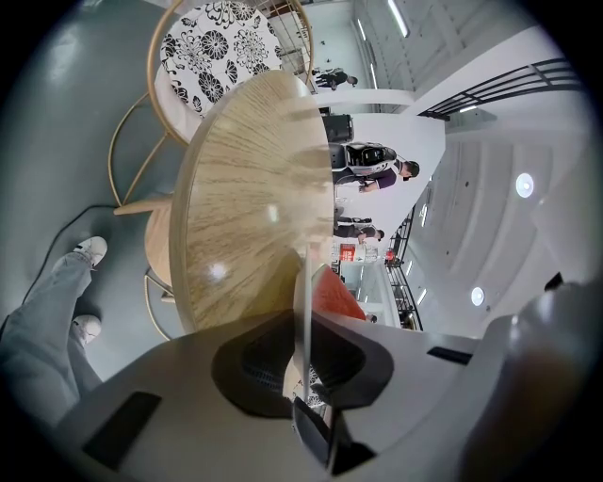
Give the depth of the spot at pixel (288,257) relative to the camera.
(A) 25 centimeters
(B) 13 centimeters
(B) 13 centimeters
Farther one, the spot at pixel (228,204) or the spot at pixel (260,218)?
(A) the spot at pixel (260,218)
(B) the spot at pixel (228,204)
(A) the spot at pixel (260,218)
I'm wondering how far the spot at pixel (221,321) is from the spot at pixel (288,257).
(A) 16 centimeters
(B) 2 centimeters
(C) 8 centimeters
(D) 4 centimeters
(C) 8 centimeters
